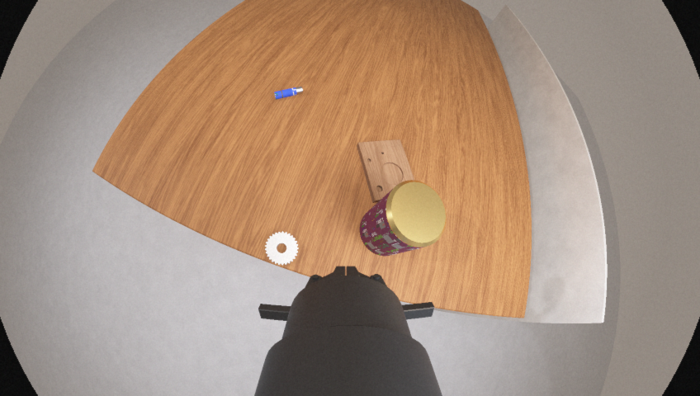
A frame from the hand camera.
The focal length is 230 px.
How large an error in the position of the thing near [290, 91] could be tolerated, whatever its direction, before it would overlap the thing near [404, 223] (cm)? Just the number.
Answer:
23.7
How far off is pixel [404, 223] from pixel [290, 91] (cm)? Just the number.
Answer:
29.8
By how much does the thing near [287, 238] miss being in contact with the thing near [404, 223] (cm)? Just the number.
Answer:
8.7
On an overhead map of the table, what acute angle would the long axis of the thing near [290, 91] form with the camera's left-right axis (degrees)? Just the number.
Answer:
24
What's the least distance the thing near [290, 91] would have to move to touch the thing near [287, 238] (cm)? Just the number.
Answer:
22.9
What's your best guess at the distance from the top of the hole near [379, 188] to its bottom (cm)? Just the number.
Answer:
0.6
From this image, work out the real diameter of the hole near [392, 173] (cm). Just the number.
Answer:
3.9
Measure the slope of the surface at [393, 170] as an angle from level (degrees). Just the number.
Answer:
1
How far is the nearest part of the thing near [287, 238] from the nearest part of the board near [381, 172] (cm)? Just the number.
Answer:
12.5
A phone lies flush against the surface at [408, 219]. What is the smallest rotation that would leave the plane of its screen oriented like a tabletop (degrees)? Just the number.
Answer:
0
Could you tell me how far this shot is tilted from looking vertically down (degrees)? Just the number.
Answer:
23
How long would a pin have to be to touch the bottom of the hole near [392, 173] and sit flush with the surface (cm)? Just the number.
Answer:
0.4
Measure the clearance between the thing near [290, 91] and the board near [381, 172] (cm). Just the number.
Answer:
13.9
